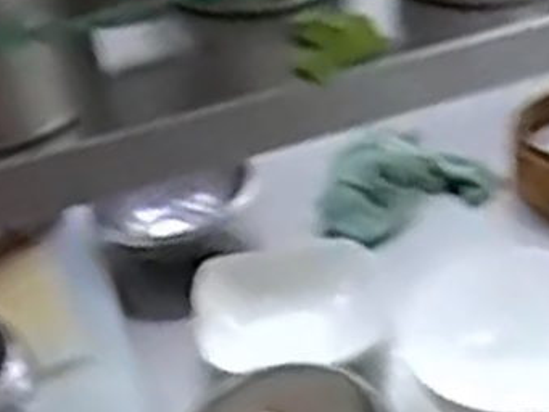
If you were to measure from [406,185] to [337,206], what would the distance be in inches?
2.69

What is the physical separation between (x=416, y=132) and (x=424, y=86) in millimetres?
540

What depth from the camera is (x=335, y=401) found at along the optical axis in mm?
939

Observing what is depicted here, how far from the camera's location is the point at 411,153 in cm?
119.1

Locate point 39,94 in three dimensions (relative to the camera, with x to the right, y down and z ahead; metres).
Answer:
(-0.120, -0.057, 0.663)

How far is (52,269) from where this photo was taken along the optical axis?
1127mm

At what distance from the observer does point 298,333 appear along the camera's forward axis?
1047mm

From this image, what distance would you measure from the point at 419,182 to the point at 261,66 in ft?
1.767

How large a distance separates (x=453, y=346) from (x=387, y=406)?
76 millimetres

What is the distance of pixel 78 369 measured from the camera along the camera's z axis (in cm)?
105.4

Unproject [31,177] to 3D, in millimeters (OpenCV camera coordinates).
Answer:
(-116, -14, 625)

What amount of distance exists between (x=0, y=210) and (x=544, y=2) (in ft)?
0.981

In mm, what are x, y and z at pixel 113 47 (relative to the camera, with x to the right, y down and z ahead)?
(-86, -85, 688)

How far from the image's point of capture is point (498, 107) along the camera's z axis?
123.3 cm

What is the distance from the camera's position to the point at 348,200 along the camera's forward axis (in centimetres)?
116.7

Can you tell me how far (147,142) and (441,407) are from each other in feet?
1.289

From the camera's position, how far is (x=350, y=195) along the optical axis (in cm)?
116.8

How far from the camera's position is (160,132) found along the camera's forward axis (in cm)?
62.7
